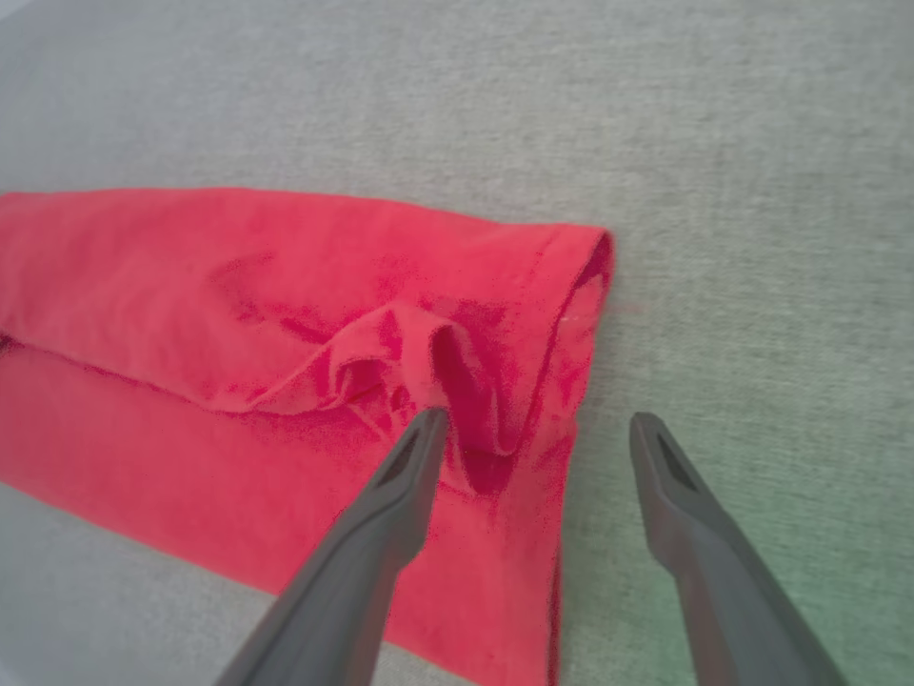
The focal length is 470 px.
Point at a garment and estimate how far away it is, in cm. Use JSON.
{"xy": [236, 327], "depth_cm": 14.6}
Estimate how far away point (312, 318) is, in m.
0.14
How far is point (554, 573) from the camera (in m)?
0.12
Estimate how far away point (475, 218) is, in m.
0.14
